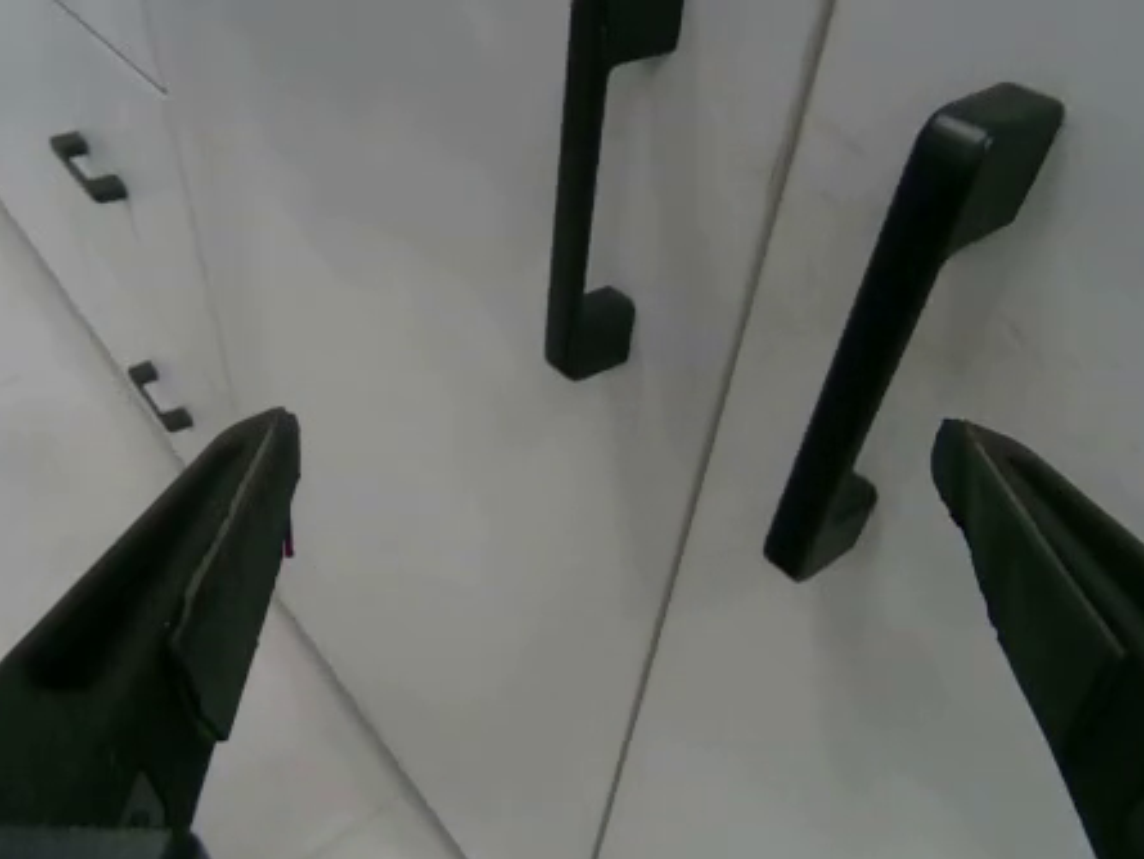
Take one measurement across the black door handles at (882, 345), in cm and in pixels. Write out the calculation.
True size ≈ 9.3 cm
Opposite edges: (774, 563), (1011, 87)
Size in the image = √((1011 − 774)² + (563 − 87)²) = 532 px
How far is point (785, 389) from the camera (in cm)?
19.0
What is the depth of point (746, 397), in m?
0.20
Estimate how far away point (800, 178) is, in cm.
16.8
